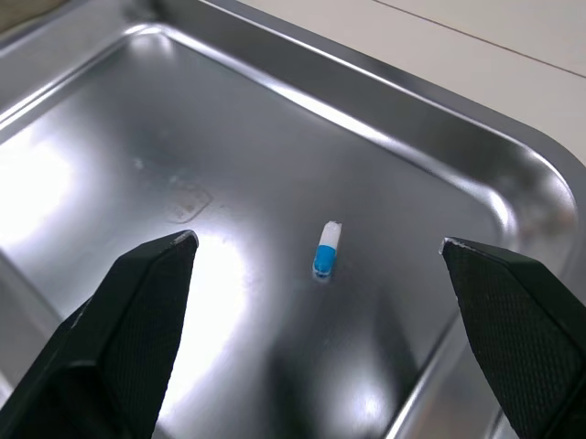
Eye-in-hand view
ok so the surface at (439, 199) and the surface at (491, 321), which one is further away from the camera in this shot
The surface at (439, 199)

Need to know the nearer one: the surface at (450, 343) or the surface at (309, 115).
The surface at (450, 343)

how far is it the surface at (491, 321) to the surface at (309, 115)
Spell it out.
Six inches

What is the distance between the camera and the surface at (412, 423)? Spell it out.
Five inches

